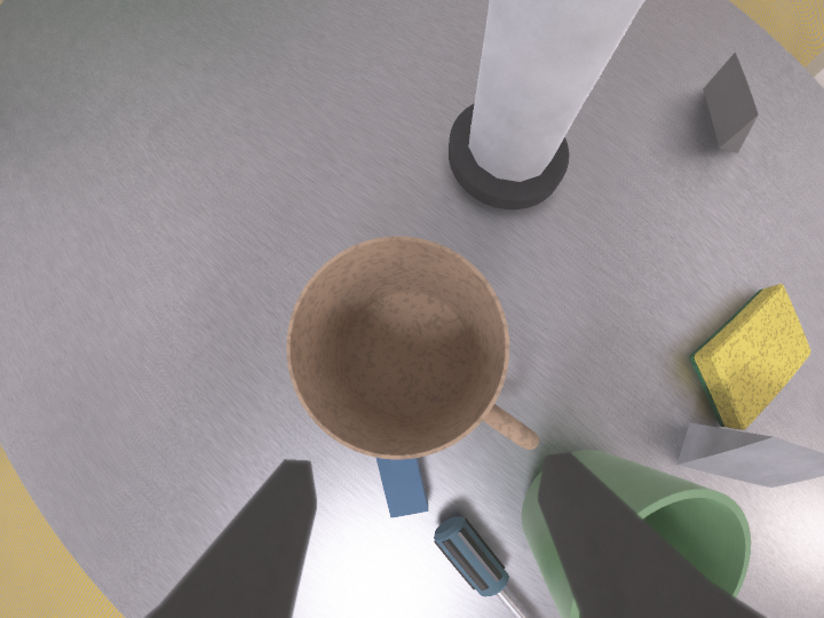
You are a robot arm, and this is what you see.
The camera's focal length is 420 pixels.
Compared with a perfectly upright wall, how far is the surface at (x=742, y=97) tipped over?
Around 0°
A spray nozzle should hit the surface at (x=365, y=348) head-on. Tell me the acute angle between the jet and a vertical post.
Around 0°
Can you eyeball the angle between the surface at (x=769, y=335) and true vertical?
Around 90°
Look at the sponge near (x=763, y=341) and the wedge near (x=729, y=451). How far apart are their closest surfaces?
Around 4 millimeters
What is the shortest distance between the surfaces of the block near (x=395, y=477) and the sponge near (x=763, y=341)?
Around 217 millimeters
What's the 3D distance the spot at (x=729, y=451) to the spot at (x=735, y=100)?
Around 293 millimeters
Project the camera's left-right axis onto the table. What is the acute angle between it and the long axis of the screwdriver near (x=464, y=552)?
Around 55°
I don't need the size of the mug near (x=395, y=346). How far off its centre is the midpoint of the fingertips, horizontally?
Around 38 millimeters
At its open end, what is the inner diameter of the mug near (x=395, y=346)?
Around 96 millimeters
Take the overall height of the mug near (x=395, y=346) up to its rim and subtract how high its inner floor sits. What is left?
Around 93 millimeters
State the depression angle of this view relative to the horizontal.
Around 81°
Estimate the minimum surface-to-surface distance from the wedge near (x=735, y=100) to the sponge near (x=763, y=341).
Around 133 millimeters
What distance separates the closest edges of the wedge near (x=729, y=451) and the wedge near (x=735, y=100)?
Around 249 millimeters
